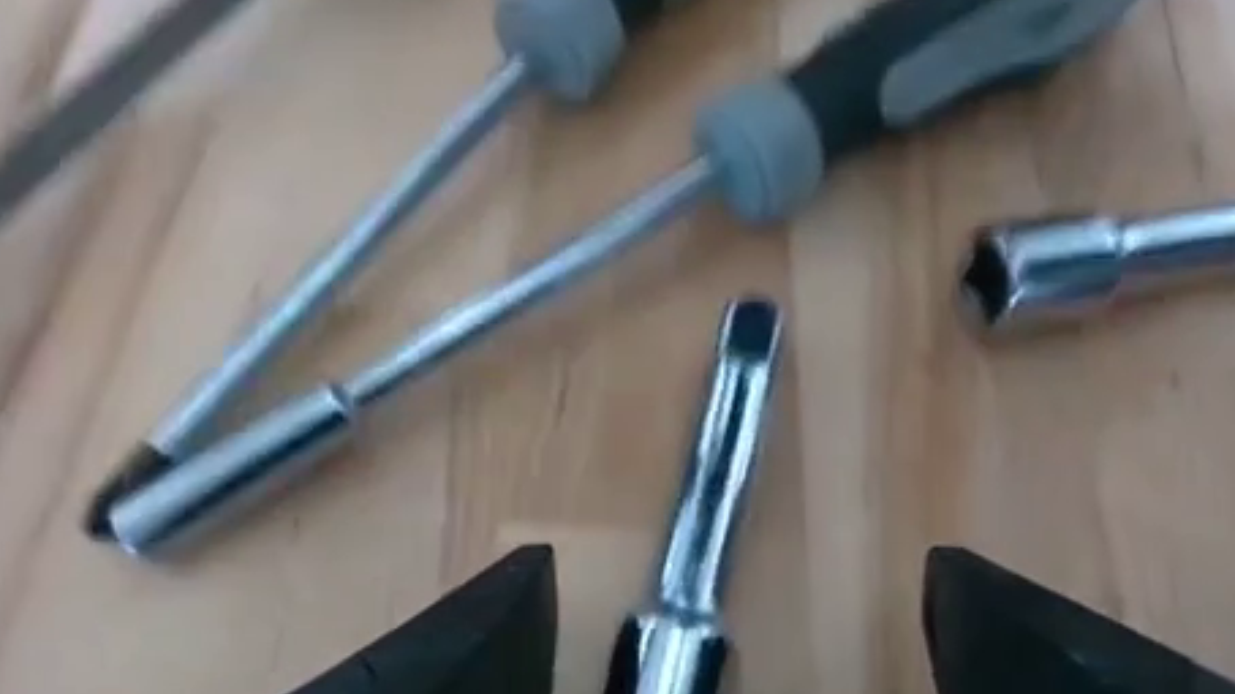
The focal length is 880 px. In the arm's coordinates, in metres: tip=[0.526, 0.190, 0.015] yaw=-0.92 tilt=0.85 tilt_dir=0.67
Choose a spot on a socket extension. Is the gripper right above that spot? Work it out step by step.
Socket extension: pixel (692, 556)
Going straight down, the gripper lands at: (741, 604)
Error right in the picture ≈ -0.006 m
Error up in the picture ≈ 0.003 m
Picture right, in the arm's axes = (cos(yaw), sin(yaw)) = (cos(-0.92), sin(-0.92)) = (0.606, -0.796)
Picture up, in the arm's axes = (-sin(yaw), cos(yaw)) = (0.796, 0.606)
Move = error right × picture right + error up × picture up = -0.006 × (0.606, -0.796) + 0.003 × (0.796, 0.606) = (-0.001, 0.007) m
Target = tip + move = (0.526, 0.190) + (-0.001, 0.007) = (0.525, 0.197) m
Distance to move = √((-0.001)² + 0.007²) = 0.007 m
Lined up (within 0.02 m)? 0.007 < 0.02, so yes
